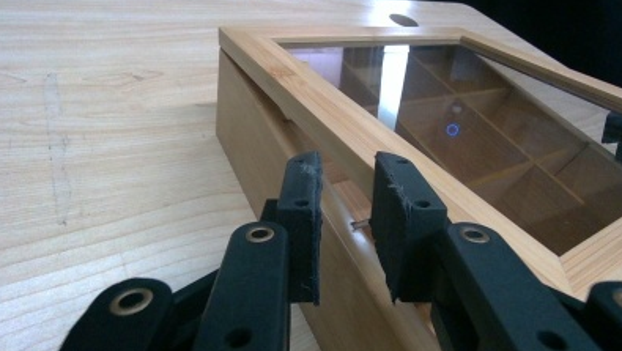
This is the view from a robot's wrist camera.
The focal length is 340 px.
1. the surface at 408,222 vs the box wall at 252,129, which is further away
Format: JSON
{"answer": "box wall at 252,129"}
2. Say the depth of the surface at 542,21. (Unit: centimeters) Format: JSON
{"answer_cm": 109.5}
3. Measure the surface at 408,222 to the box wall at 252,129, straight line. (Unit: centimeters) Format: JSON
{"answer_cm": 14.2}
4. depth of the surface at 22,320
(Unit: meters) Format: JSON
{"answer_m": 0.158}
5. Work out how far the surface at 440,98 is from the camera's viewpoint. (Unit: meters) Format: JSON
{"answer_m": 0.230}
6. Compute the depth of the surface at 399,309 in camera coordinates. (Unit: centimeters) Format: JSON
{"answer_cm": 10.0}
